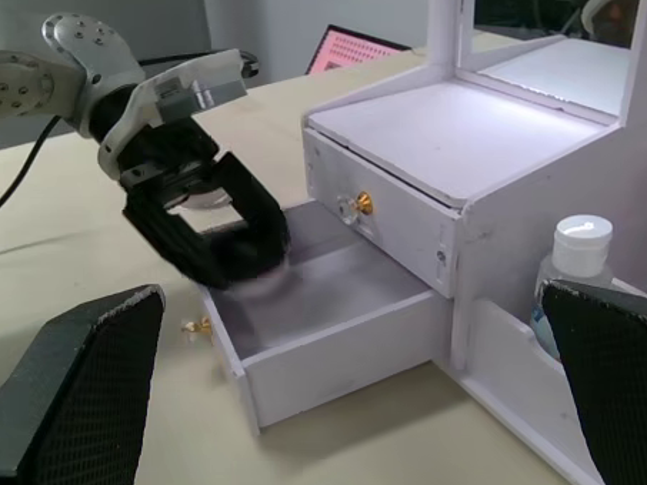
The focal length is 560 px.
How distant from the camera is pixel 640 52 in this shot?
283 millimetres

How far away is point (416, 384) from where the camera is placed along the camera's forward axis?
12.99 inches

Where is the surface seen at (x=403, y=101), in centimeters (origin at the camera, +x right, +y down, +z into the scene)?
(5.5, -9.8, 39.2)

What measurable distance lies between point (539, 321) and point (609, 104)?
0.148 metres

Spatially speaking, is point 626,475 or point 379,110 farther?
point 379,110

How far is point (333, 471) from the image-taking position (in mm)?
283

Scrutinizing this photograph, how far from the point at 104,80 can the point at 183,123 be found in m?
0.052

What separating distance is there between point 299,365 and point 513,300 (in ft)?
0.408

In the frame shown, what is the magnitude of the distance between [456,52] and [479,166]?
0.163 m

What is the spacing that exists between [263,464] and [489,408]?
12.3cm

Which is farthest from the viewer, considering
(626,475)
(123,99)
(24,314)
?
(24,314)

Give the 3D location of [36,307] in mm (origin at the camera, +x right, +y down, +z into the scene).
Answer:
(-214, 48, 409)

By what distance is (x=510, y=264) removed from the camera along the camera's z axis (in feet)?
0.978

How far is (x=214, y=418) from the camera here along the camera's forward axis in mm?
314

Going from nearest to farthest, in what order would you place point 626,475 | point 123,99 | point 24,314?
point 626,475
point 123,99
point 24,314

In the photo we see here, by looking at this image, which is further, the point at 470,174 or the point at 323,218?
the point at 323,218

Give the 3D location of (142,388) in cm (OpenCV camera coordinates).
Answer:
(-2.7, 2.2, 8.3)

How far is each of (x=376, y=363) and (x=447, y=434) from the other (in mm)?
53

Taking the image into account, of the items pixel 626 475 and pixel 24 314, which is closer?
pixel 626 475

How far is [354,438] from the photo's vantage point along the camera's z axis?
11.78 inches

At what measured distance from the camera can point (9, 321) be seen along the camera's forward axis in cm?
39.5

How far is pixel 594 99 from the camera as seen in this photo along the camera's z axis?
349 millimetres

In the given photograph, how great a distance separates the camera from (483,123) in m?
0.347
